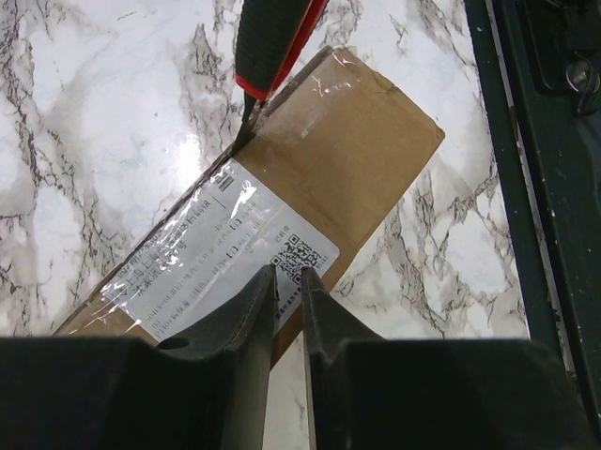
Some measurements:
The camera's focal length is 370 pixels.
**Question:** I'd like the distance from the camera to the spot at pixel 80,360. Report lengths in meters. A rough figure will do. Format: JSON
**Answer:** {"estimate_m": 0.03}

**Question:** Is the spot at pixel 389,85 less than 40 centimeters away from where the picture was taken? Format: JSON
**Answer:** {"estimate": true}

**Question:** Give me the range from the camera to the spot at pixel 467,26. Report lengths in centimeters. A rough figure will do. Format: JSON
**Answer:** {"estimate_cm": 29}

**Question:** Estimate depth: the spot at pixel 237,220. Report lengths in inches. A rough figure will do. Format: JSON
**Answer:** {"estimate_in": 6}

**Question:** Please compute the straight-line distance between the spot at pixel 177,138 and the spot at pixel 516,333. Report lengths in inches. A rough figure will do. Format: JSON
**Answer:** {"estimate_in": 10}

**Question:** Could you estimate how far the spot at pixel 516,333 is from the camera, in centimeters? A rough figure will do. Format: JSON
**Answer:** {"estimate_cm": 24}

